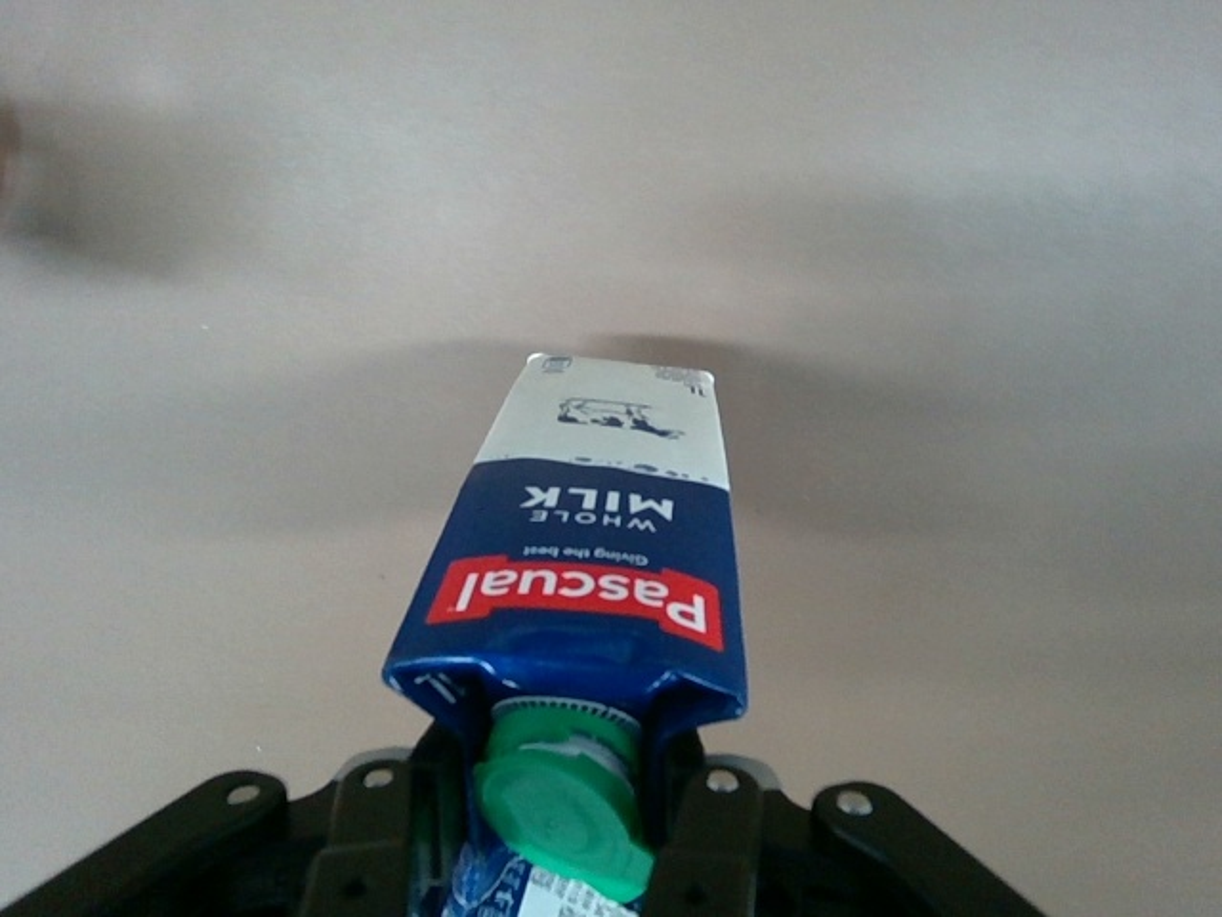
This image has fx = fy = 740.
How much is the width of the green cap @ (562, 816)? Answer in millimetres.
26 mm.
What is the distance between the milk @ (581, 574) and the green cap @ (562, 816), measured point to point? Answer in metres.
0.042 m.
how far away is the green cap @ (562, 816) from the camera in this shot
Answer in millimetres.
118 mm.
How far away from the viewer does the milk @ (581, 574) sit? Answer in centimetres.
14.0 cm.
